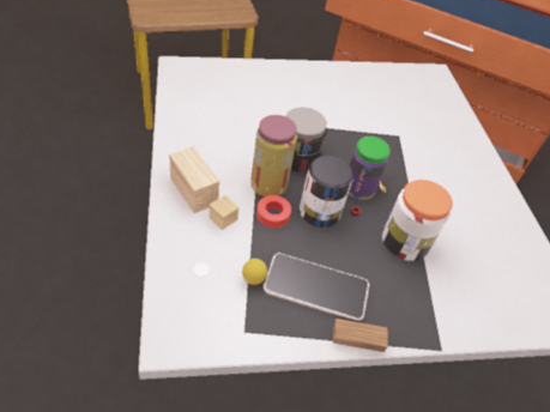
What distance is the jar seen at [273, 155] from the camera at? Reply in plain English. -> Roughly 83.6 cm.
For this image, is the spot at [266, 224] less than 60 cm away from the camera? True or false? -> False.
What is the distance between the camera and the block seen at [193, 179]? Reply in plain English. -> Roughly 85.2 cm.
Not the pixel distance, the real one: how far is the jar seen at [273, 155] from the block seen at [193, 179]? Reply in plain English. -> approx 14.1 cm
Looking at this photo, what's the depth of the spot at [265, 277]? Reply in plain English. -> I'd estimate 79.1 cm.
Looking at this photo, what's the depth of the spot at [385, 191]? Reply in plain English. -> About 95.8 cm from the camera.
